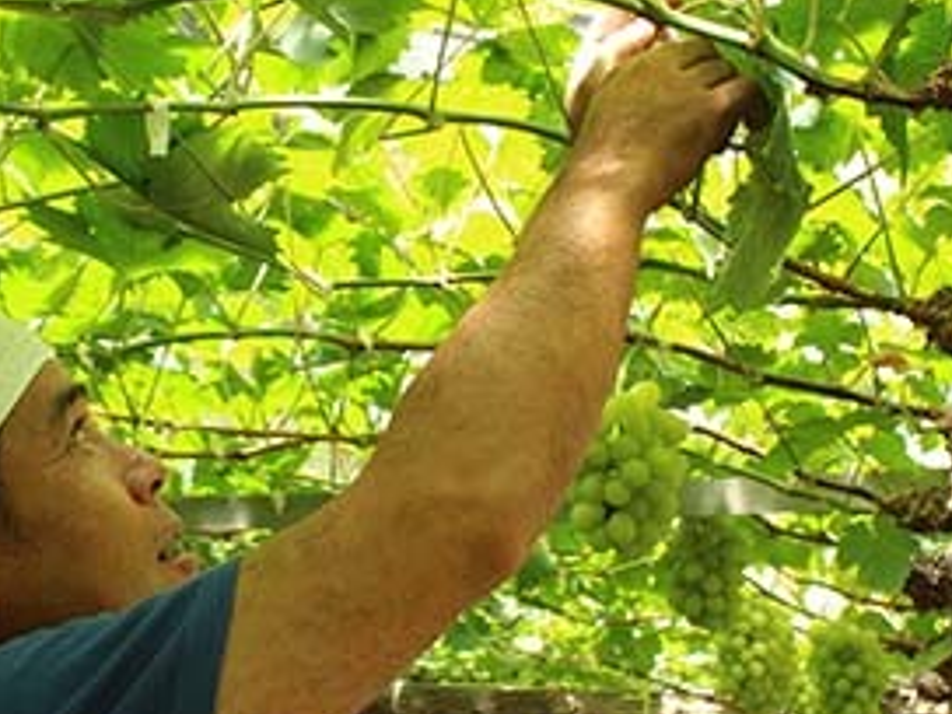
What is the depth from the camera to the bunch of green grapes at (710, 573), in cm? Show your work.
Edge pixels: (704, 516), (704, 629)
True size across the line of sight ≈ 24.3 cm
Size in the image = 629 - 516 = 113 px
Focal length ≈ 1860 px
Distance from the camera = focal length * true size / size in the image = 1860 * 24.3 / 113 = 400.0 cm
